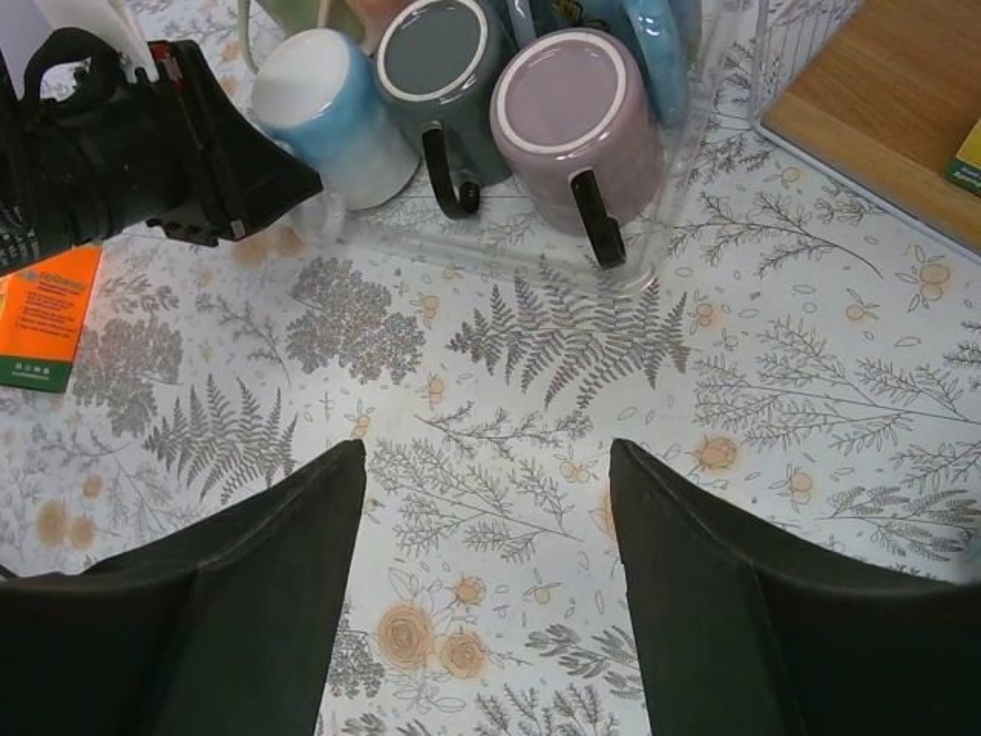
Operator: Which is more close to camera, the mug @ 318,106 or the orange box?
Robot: the mug
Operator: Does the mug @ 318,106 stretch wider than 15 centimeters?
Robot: no
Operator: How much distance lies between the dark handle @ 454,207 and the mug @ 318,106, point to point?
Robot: 10.1 centimeters
